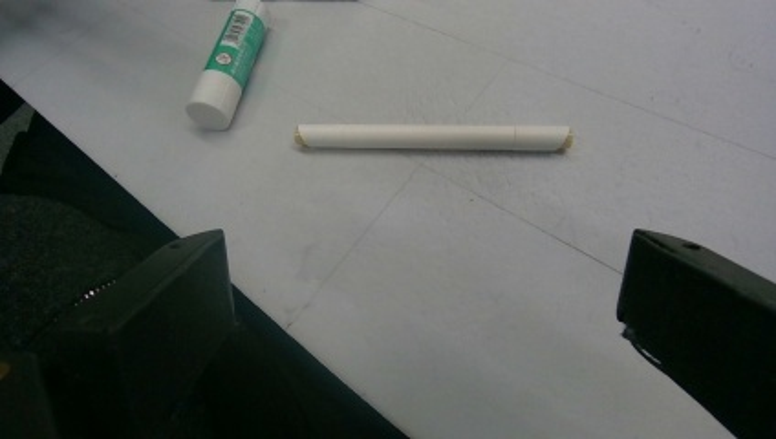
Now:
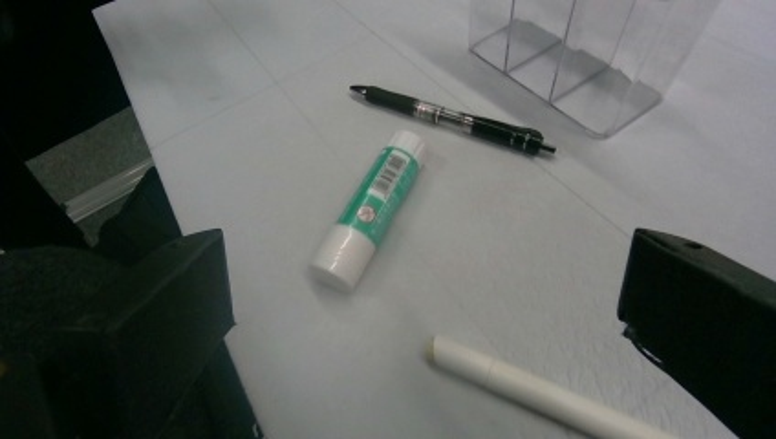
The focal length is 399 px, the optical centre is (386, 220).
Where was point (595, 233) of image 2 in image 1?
[411, 36]
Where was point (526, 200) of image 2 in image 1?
[357, 29]
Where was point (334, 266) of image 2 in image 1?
[207, 98]
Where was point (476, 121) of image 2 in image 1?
out of view
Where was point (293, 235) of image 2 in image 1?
[173, 106]
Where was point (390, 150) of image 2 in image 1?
[234, 12]
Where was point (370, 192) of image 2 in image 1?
[223, 43]
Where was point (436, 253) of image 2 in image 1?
[294, 83]
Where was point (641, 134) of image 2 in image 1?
out of view
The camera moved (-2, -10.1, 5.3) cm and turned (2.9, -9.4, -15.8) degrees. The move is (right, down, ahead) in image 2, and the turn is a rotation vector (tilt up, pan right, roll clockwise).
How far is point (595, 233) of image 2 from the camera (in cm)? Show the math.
In image 1: (411, 36)
Lens distortion: small
Without the rotation = (411, 36) rotated by (-2.9, 9.4, 15.8) degrees = (524, 77)
Disparity in y = 77 - 233 = -156 px
Pixels from centre = 77 - 220 = -143 px
Depth = (focal length × move down - pixels from centre × move ahead) / disparity = (399 × (-10.1) - (-143) × 5.3) / (-156) = (-4029.9 - (-757.9)) / (-156) = -3272 / (-156) = 21.0 cm
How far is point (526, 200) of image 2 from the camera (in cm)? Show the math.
In image 1: (357, 29)
Lens distortion: small
Without the rotation = (357, 29) rotated by (-2.9, 9.4, 15.8) degrees = (472, 59)
Disparity in y = 59 - 200 = -141 px
Pixels from centre = 59 - 220 = -161 px
Depth = (focal length × move down - pixels from centre × move ahead) / disparity = (399 × (-10.1) - (-161) × 5.3) / (-141) = (-4029.9 - (-853.3)) / (-141) = -3176.6 / (-141) = 22.5 cm
